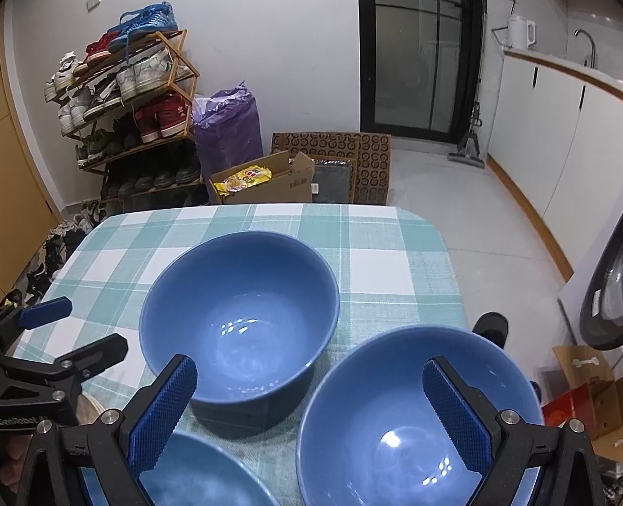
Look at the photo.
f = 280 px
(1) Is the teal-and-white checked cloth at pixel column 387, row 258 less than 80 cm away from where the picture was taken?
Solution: Yes
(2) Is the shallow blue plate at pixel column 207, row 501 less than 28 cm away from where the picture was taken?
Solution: Yes
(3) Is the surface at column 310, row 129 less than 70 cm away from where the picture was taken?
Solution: No
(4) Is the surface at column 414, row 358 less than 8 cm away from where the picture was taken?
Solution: No
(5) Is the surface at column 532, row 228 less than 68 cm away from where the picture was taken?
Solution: No
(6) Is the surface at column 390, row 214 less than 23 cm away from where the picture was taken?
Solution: No
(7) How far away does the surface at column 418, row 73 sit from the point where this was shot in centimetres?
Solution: 135.5
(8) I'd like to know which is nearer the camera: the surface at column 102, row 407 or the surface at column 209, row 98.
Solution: surface at column 102, row 407
